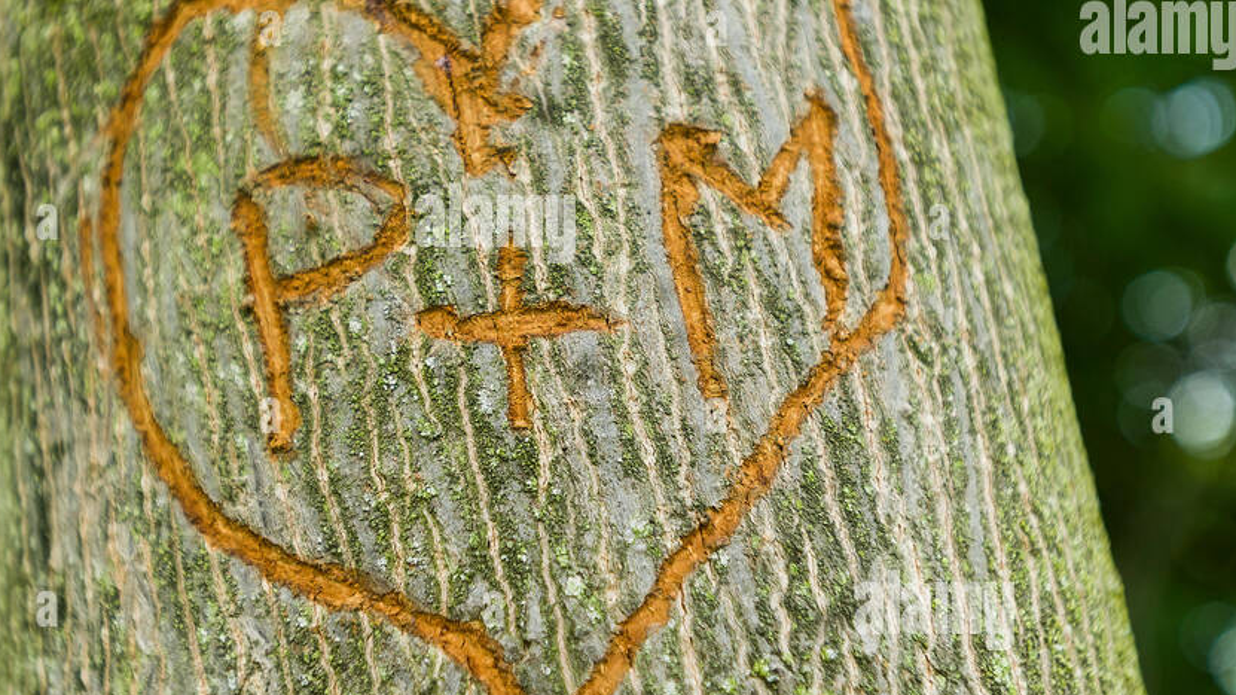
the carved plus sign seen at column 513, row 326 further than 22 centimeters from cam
Yep.
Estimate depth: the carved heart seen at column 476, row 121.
It's about 40.2 centimeters away.
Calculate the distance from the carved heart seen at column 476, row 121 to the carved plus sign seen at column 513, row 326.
That's roughly 4.2 centimeters.
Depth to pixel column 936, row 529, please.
Close to 40.0 centimeters.
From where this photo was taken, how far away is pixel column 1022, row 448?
It's about 42.0 centimeters away.
